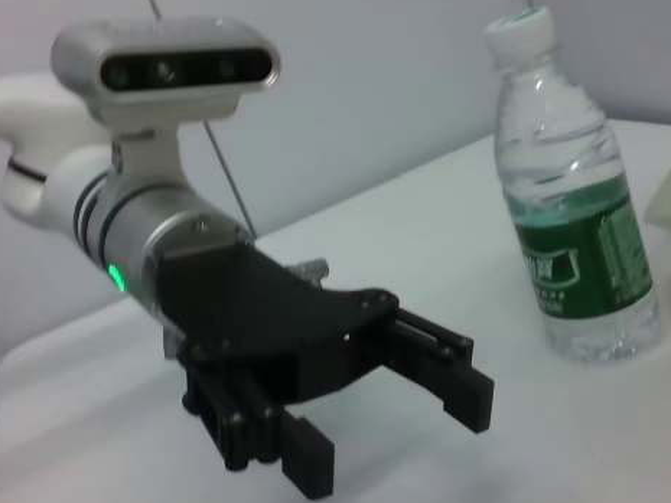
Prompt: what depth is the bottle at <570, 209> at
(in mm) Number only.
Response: 400

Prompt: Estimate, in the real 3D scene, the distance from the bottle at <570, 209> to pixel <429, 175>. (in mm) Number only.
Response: 468

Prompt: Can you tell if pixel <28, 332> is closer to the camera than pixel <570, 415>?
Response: No.

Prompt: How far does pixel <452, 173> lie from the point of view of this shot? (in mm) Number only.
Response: 843

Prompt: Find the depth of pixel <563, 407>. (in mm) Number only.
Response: 419

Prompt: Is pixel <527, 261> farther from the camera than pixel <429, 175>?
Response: No.

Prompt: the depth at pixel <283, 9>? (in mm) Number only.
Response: 837

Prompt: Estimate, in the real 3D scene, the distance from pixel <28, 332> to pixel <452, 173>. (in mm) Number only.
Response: 423

